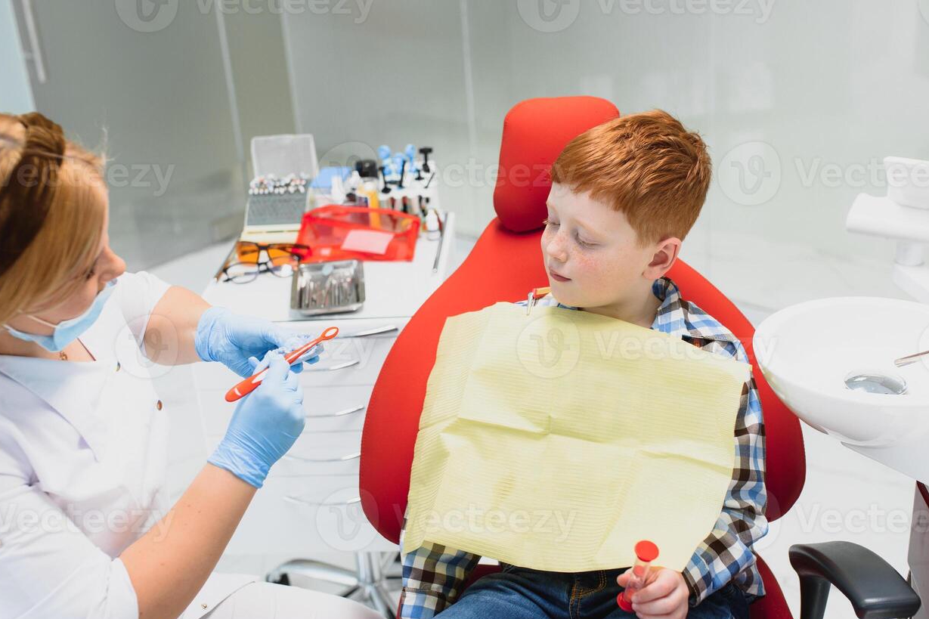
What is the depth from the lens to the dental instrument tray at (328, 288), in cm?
190.2
